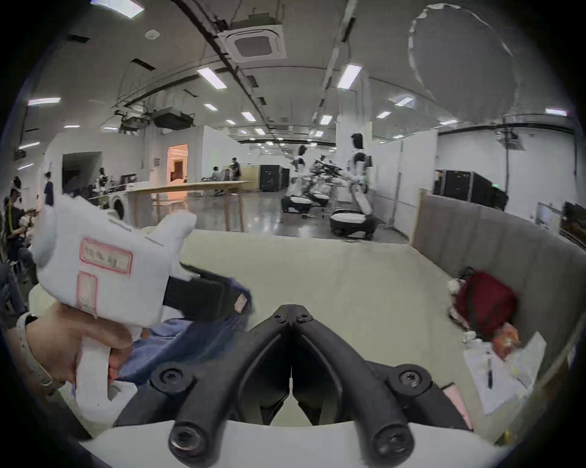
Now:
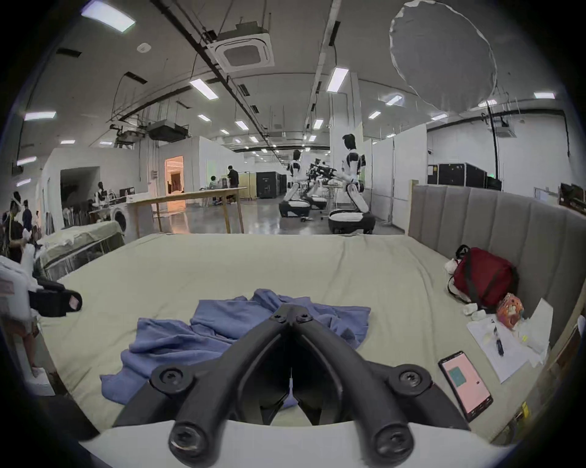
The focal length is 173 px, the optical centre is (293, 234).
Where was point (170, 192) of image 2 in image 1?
[172, 180]
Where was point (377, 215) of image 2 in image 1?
[379, 217]
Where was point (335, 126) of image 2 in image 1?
[343, 123]
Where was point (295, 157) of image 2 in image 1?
[300, 152]
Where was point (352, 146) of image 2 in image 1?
[360, 146]
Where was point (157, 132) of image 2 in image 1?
[162, 119]
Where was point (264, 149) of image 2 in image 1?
[269, 141]
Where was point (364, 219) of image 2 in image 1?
[366, 221]
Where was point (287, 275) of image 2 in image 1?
[287, 285]
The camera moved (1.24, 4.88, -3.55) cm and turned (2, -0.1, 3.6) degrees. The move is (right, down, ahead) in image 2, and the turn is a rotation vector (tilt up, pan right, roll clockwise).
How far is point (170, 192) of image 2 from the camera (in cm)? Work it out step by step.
Same point in image 1: (172, 180)
Lens distortion: too large to triangulate
Estimated depth ≈ 673.2 cm
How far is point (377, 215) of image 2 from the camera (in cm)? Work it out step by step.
Same point in image 1: (379, 217)
Lens distortion: too large to triangulate
Estimated depth ≈ 363.8 cm
